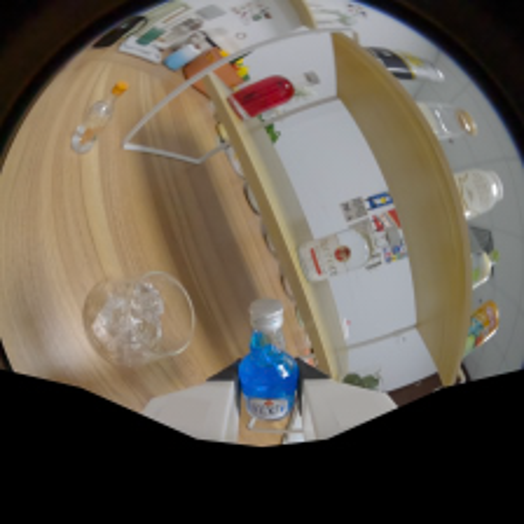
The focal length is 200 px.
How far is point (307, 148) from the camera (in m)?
1.75
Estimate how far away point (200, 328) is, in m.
0.26
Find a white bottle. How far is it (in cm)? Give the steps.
Location: (347, 249)
Edge pixels: (330, 237), (341, 273)
Apparent size = √((341 - 330)² + (273 - 237)²) = 38 px
Real size ≈ 3.3 cm
Distance from the camera = focal length × real size / apparent size = 200 × 3.3 / 38 = 17.4 cm
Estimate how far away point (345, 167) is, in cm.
168.7
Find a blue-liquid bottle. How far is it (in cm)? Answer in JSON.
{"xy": [267, 375], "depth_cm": 9.5}
